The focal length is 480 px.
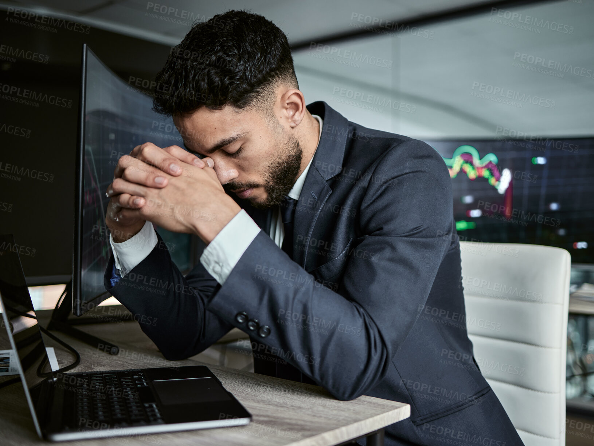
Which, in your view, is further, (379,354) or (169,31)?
(169,31)

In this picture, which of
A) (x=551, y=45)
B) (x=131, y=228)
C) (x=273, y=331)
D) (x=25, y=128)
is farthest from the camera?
(x=551, y=45)

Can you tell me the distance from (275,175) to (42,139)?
1.61 m

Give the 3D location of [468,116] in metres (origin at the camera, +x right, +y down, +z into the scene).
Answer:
(1.49, -0.92, 4.13)

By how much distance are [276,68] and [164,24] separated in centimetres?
281

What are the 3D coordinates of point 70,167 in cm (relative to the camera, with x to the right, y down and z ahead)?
(-106, -26, 222)

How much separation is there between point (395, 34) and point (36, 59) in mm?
2488

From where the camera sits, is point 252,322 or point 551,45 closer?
point 252,322

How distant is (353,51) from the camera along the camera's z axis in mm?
3932

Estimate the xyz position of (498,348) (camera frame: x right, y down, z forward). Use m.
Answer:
(0.48, 0.30, 1.12)

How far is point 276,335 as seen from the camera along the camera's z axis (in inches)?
28.3

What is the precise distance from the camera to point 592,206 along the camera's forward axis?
346 centimetres

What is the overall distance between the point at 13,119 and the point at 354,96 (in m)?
2.92

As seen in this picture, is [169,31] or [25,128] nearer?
[25,128]

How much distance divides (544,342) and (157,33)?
3.50 m

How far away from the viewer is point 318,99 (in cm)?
445

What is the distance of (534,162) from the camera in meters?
3.69

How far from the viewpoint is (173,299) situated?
3.17 feet

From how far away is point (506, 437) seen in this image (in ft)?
3.14

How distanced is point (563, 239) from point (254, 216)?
121 inches

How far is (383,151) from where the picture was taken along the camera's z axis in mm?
1017

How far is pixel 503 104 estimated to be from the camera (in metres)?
3.77

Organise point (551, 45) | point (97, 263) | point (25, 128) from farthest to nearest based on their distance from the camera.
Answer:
point (551, 45), point (25, 128), point (97, 263)
